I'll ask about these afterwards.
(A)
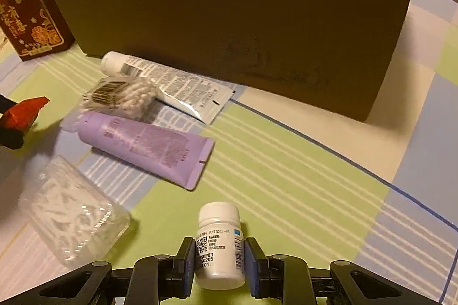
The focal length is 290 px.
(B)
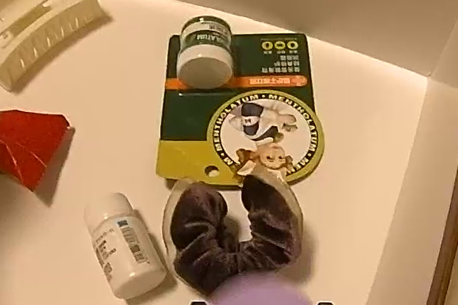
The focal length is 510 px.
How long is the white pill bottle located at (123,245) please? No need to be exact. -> Probably 2 inches.
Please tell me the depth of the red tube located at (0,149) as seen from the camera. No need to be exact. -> Roughly 10 inches from the viewpoint.
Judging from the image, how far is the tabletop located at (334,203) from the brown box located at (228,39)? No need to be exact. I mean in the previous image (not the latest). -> Roughly 6 inches in a straight line.
